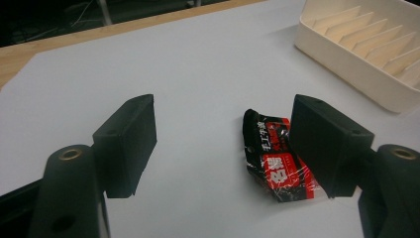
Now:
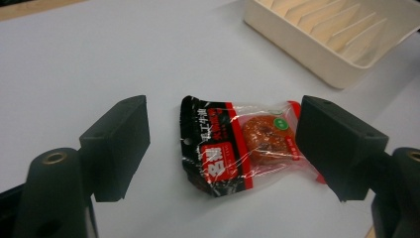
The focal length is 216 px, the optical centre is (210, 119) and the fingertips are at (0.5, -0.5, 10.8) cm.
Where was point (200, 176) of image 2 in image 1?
[264, 181]
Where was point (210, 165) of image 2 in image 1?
[272, 172]
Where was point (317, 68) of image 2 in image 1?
[371, 92]
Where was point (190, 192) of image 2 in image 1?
[254, 196]
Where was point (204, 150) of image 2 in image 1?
[266, 158]
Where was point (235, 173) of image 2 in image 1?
[297, 181]
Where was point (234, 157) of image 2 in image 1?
[295, 167]
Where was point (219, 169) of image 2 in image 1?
[281, 176]
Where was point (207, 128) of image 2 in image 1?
[267, 139]
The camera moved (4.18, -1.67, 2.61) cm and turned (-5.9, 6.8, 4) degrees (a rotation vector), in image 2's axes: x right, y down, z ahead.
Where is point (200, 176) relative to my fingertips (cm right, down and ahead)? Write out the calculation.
Same point in image 1: (264, 181)
Lens distortion: small
Without the rotation = (264, 181) rotated by (5.9, -6.8, -4) degrees = (240, 154)
Disparity in x = 240 − 200 = 40 px
Pixels from centre = 240 − 210 = 30 px
Depth = (focal length × move right − pixels from centre × move ahead) / disparity = (216 × 4.18 − 30 × 2.61) / 40 = (902.88 − 78.3) / 40 = 824.58 / 40 = 20.6 cm
Right of the camera = (x − centre x) × depth / focal length = (200 − 210) × 20.6 / 216 = -1.0 cm
Down from the camera = (y − centre y) × depth / focal length = (176 − 119) × 20.6 / 216 = 5.4 cm
From the fingertips = (right, down, depth) − fingertips = (-1.0, 5.4, 20.6) − (0.5, -0.5, 10.8) = (-1.5, 5.9, 9.8) cm
Between the fingers? no
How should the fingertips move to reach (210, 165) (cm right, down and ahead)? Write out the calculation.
Same point in image 1: (272, 172)
Lens distortion: small
Without the rotation = (272, 172) rotated by (5.9, -6.8, -4) degrees = (247, 144)
Disparity in x = 247 − 210 = 37 px
Pixels from centre = 247 − 210 = 37 px
Depth = (focal length × move right − pixels from centre × move ahead) / disparity = (216 × 4.18 − 37 × 2.61) / 37 = (902.88 − 96.57) / 37 = 806.31 / 37 = 21.8 cm
Right of the camera = (x − centre x) × depth / focal length = (210 − 210) × 21.8 / 216 = 0.0 cm
Down from the camera = (y − centre y) × depth / focal length = (165 − 119) × 21.8 / 216 = 4.6 cm
From the fingertips = (right, down, depth) − fingertips = (0.0, 4.6, 21.8) − (0.5, -0.5, 10.8) = (-0.5, 5.1, 11.0) cm
Between the fingers? no
